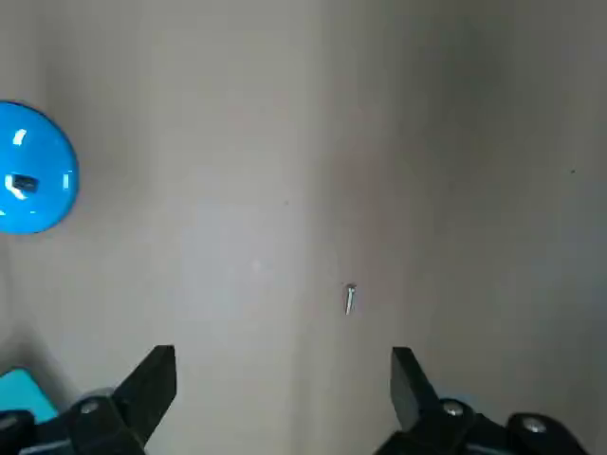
the long screw near (349, 300) depth along approach from the fingertips:
25.7 centimetres.
